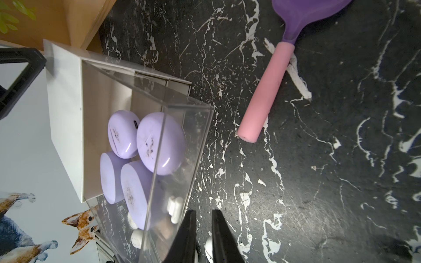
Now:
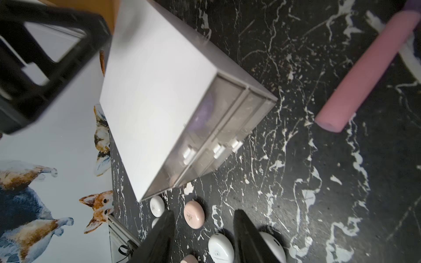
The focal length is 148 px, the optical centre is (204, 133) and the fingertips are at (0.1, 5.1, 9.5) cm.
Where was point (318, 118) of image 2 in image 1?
[238, 131]
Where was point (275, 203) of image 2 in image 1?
[222, 207]
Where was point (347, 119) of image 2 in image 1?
[259, 130]
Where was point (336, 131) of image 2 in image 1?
[252, 142]
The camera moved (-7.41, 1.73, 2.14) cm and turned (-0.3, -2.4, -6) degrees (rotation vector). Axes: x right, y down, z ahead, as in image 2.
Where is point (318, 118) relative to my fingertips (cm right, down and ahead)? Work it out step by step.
Same point in image 1: (238, 131)
Lens distortion: small
With the camera's turn undone = (238, 131) rotated by (0.3, 2.4, 6) degrees = (245, 134)
Parallax in x = 245 - 318 = -73 px
Pixels from centre = 245 - 204 = 41 px
Depth = (focal length * move right - pixels from centre * move ahead) / parallax = (148 * (-7.41) - 41 * 2.14) / (-73) = (-1096.68 - 87.74) / (-73) = -1184.42 / (-73) = 16.2 cm
Right of the camera: about 12.6 cm
Down from the camera: about -1.5 cm
Offset = (right, down, depth) - fingertips = (12.6, -1.5, 16.2) - (0.1, 5.1, 9.5) = (12.5, -6.6, 6.7) cm
Would the fingertips close on that exact spot? no
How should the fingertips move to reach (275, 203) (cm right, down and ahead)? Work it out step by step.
Same point in image 1: (222, 207)
Lens distortion: small
With the camera's turn undone = (222, 207) rotated by (0.3, 2.4, 6) degrees = (220, 208)
Parallax in x = 220 - 275 = -55 px
Pixels from centre = 220 - 204 = 16 px
Depth = (focal length * move right - pixels from centre * move ahead) / parallax = (148 * (-7.41) - 16 * 2.14) / (-55) = (-1096.68 - 34.24) / (-55) = -1130.92 / (-55) = 20.6 cm
Right of the camera: about 9.9 cm
Down from the camera: about 9.2 cm
Offset = (right, down, depth) - fingertips = (9.9, 9.2, 20.6) - (0.1, 5.1, 9.5) = (9.8, 4.1, 11.1) cm
Would the fingertips close on that exact spot? no
